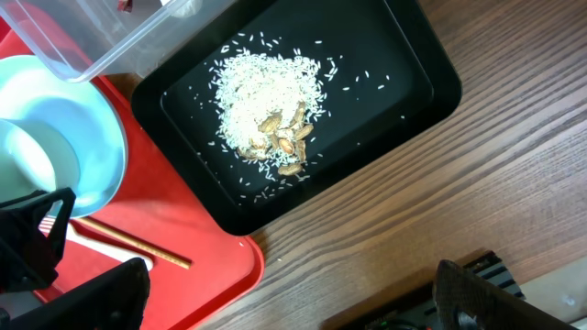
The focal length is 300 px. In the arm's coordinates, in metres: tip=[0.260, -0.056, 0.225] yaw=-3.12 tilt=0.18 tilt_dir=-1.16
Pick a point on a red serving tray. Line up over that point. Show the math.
Red serving tray: at (156, 210)
Going straight down, the gripper lands at: (307, 140)
Offset right in the image: about -0.183 m
Offset up in the image: about -0.091 m
Image right, in the arm's axes = (cos(yaw), sin(yaw)) = (cos(-3.12), sin(-3.12)) = (-1.000, -0.022)
Image up, in the arm's axes = (-sin(yaw), cos(yaw)) = (0.022, -1.000)
Move = offset right * image right + offset up * image up = -0.183 * (-1.000, -0.022) + (-0.091) * (0.022, -1.000) = (0.181, 0.095) m
Goal = tip + move = (0.260, -0.056) + (0.181, 0.095) = (0.441, 0.039) m
Distance to move = sqrt(0.181^2 + 0.095^2) = 0.204 m
Already lined up (within 0.02 m)? 0.204 >= 0.02, so no
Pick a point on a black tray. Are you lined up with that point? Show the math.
Black tray: at (376, 31)
Going straight down, the gripper lands at: (307, 140)
Offset right in the image: about 0.064 m
Offset up in the image: about 0.108 m
Image right, in the arm's axes = (cos(yaw), sin(yaw)) = (cos(-3.12), sin(-3.12)) = (-1.000, -0.022)
Image up, in the arm's axes = (-sin(yaw), cos(yaw)) = (0.022, -1.000)
Move = offset right * image right + offset up * image up = 0.064 * (-1.000, -0.022) + 0.108 * (0.022, -1.000) = (-0.062, -0.109) m
Goal = tip + move = (0.260, -0.056) + (-0.062, -0.109) = (0.198, -0.165) m
Distance to move = sqrt((-0.062)^2 + (-0.109)^2) = 0.125 m
Lined up (within 0.02 m)? 0.125 >= 0.02, so no
